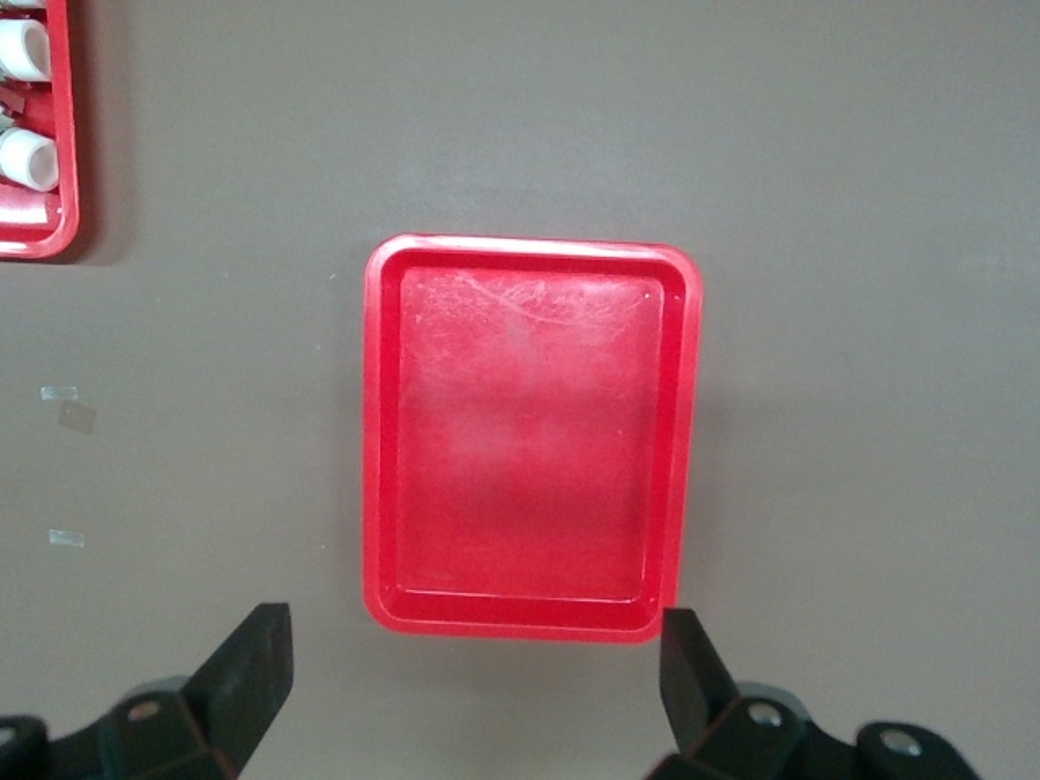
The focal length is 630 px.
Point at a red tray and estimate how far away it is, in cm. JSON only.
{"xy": [532, 364], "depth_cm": 52.6}
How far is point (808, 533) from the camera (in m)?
0.543
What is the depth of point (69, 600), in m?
0.565
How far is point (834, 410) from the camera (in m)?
0.528
